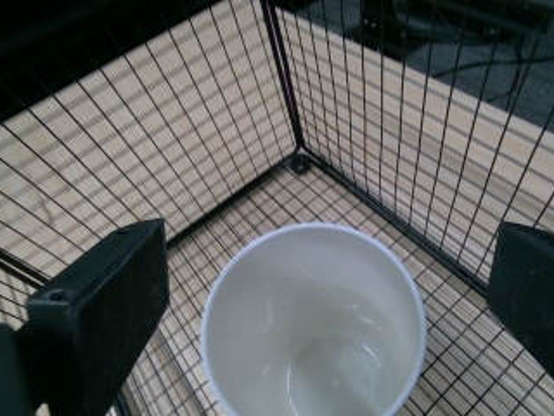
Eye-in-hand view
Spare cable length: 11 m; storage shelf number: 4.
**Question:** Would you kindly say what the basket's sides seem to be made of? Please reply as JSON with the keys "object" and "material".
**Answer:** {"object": "basket sides", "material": "metal wire"}

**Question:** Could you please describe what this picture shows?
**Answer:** A white, round cup with nothing in it sits in a black wire mesh basket on a pale wood-look surface, with dark gripper fingers at the left and right edges.

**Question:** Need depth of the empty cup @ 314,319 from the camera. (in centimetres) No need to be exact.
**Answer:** 19 cm

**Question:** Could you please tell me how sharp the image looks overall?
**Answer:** The image looks somewhat soft and grainy, though the main objects are still clear.

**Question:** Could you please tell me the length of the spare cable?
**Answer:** The spare cable is 11 m long.

